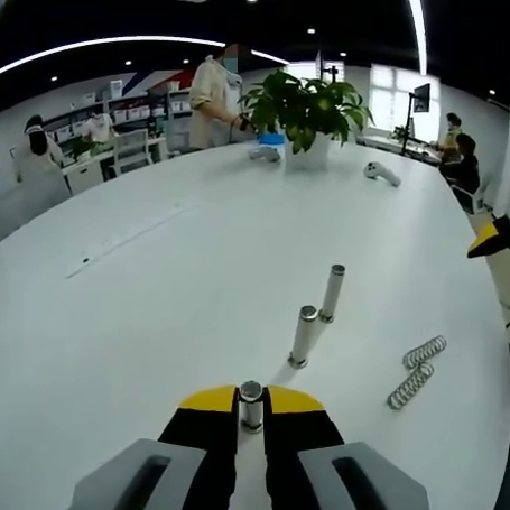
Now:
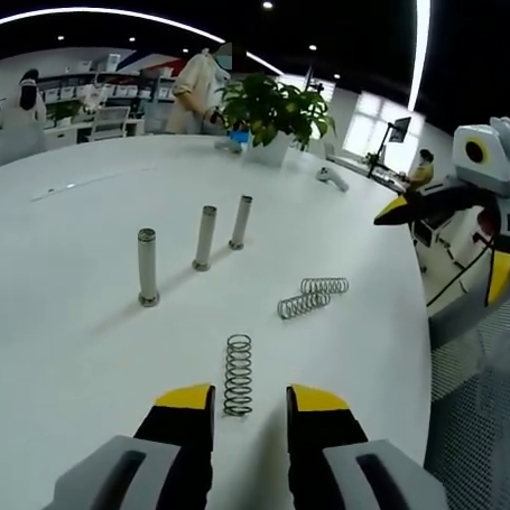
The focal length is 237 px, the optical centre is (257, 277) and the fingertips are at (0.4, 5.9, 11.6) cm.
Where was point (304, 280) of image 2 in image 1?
[406, 354]
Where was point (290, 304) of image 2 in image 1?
[401, 391]
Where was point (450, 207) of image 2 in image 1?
out of view
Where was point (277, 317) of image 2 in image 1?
[387, 407]
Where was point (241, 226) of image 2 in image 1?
[332, 299]
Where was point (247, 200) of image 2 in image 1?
[339, 272]
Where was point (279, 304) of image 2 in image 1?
[391, 395]
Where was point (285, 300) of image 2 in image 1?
[396, 390]
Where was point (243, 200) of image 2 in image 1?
[334, 272]
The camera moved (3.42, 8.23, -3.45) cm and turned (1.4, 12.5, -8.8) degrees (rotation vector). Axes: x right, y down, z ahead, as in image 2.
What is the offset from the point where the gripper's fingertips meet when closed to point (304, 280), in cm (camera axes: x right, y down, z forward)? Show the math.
Match in image 1: (406, 354)
Lens distortion: too large to triangulate
Depth by eye ≈ 22.2 cm
Right of the camera = (x - centre x) * depth / focal length = (304 - 257) * 22.2 / 237 = 4.4 cm
Down from the camera = (y - centre y) * depth / focal length = (280 - 277) * 22.2 / 237 = 0.3 cm
From the fingertips = (right, down, depth) - fingertips = (4.4, 0.3, 22.2) - (0.4, 5.9, 11.6) = (4.0, -5.6, 10.6) cm
Between the fingers? no
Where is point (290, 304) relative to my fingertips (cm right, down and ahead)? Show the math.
Match in image 1: (401, 391)
Lens distortion: too large to triangulate
Depth by eye ≈ 19.6 cm
Right of the camera = (x - centre x) * depth / focal length = (290 - 257) * 19.6 / 237 = 2.7 cm
Down from the camera = (y - centre y) * depth / focal length = (304 - 277) * 19.6 / 237 = 2.2 cm
From the fingertips = (right, down, depth) - fingertips = (2.7, 2.2, 19.6) - (0.4, 5.9, 11.6) = (2.3, -3.7, 8.0) cm
Between the fingers? no
